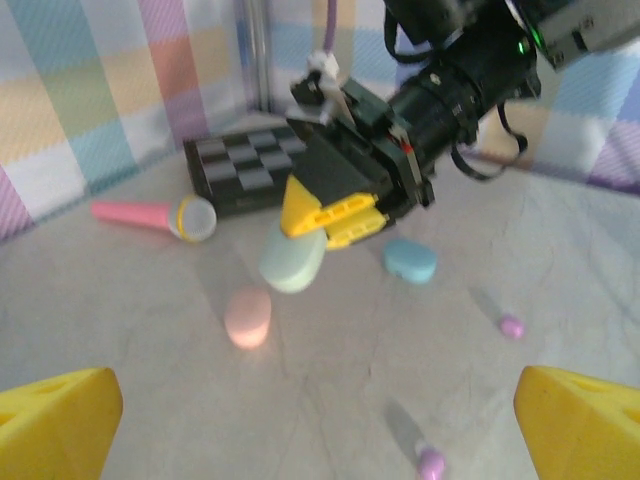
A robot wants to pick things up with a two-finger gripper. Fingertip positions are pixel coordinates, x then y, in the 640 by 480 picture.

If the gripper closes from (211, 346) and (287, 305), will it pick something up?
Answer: Yes

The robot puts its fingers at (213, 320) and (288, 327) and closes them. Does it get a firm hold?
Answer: Yes

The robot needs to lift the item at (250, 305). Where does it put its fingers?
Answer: [[218, 323], [283, 321]]

